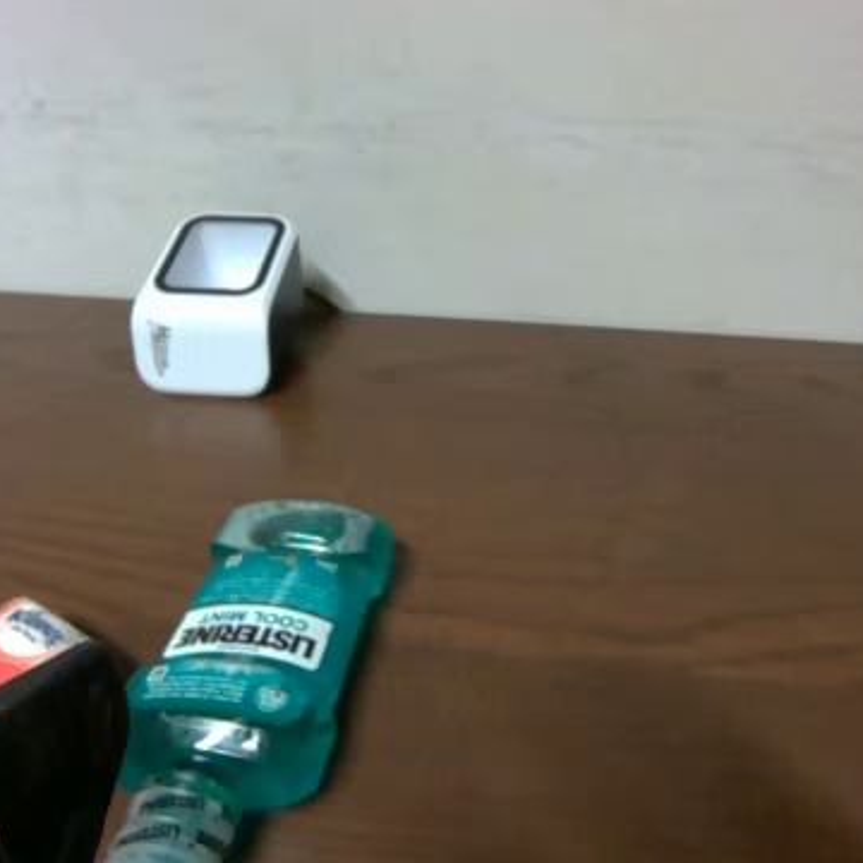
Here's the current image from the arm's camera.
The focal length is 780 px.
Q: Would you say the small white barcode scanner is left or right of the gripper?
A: left
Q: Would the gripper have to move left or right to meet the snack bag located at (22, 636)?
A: left
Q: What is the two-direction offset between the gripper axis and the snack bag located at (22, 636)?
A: 17.5 cm to the left / 11.4 cm down
